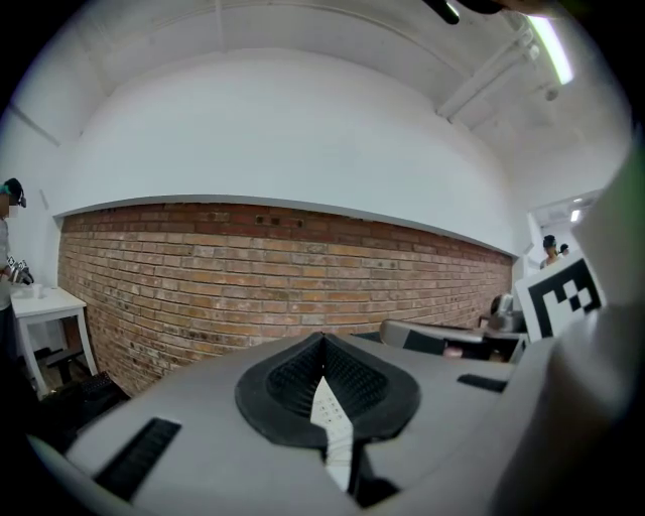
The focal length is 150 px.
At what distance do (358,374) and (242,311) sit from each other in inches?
28.61

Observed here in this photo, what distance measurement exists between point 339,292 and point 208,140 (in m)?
1.008

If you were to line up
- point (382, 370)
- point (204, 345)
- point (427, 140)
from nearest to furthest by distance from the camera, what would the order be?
1. point (382, 370)
2. point (204, 345)
3. point (427, 140)

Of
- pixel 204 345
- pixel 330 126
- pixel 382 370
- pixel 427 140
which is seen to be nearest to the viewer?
pixel 382 370

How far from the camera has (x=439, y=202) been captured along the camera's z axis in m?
0.792

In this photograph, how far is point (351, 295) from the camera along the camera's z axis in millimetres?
766

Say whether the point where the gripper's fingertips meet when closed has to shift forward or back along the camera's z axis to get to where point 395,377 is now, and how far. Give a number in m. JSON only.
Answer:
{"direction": "back", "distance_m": 0.059}

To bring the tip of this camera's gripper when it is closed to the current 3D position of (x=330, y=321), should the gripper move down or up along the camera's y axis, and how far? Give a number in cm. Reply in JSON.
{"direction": "down", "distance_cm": 26.7}

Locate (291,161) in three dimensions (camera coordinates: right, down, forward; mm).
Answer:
(-139, -429, 601)

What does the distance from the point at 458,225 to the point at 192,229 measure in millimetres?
1583

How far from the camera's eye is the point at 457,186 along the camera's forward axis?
0.870 metres

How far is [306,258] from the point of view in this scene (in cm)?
73.2

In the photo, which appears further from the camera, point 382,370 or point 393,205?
point 393,205

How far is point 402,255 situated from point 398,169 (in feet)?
1.636

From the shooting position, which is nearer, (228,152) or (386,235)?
(228,152)

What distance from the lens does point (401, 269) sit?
846 millimetres

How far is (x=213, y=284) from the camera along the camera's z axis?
0.626 meters

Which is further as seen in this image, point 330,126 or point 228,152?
point 330,126

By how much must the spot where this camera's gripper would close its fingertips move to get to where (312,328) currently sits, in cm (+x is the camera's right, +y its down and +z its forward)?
(-5.8, 29.1, 60.1)

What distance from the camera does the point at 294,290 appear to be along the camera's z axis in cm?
70.7

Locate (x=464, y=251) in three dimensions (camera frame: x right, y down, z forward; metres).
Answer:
(1.191, -0.059, 1.016)

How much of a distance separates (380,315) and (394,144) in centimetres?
102.5

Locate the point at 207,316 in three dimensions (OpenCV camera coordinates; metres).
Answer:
(-0.560, 0.283, 0.605)

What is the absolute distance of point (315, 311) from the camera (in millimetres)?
721

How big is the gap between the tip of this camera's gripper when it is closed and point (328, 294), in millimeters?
643

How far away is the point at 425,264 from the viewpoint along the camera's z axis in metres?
0.894

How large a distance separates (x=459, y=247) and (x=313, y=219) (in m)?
1.187
